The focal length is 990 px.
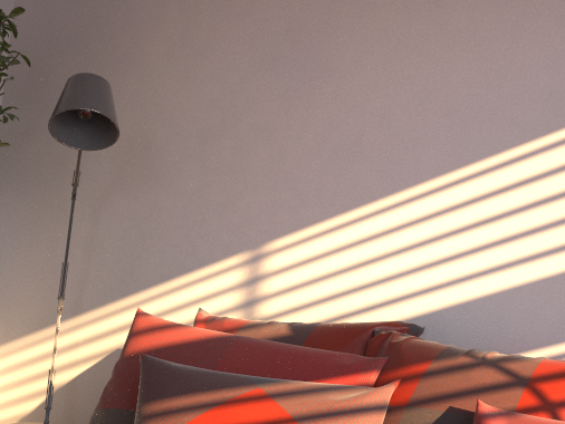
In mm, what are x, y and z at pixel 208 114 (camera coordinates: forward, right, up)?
(3358, -248, 326)

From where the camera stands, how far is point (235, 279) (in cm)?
319

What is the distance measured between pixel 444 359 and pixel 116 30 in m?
2.00

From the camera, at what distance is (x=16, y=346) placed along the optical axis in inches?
154

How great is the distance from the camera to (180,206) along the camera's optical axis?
339 centimetres

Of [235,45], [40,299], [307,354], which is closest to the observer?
[307,354]

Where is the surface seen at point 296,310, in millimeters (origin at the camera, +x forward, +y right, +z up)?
(3005, 43, -302)

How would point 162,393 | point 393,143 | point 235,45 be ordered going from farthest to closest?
point 235,45 > point 393,143 > point 162,393

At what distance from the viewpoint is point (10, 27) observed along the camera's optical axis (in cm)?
344

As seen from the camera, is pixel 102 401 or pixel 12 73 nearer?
pixel 102 401

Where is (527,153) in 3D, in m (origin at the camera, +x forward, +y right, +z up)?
(2.56, 0.64, 0.15)

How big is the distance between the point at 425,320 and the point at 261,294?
0.62 metres

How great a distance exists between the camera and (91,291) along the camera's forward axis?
12.0ft

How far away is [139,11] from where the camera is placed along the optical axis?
366 cm

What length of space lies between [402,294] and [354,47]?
0.76m

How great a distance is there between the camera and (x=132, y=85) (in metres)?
3.63

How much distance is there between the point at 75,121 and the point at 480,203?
1179mm

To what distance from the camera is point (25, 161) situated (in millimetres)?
4008

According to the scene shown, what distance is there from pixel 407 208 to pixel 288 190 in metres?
0.45

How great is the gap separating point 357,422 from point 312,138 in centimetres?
114

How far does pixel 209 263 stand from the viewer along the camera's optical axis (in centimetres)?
327

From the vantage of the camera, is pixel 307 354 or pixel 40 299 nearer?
pixel 307 354

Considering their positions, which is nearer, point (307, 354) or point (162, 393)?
point (162, 393)
